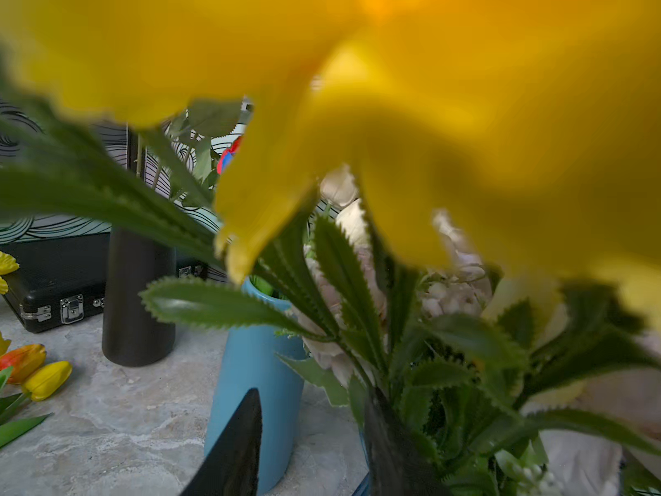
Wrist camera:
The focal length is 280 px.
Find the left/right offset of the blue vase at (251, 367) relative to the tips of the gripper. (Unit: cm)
My estimate is 5.2 cm to the left.
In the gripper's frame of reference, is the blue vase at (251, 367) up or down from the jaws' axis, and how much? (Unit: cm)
You'd move 11.9 cm down.
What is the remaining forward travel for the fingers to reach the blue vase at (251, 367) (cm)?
11.8 cm.
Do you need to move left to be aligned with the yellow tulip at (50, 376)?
Yes.
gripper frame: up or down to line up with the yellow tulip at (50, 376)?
Shift down.
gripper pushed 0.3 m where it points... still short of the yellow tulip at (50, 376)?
No.
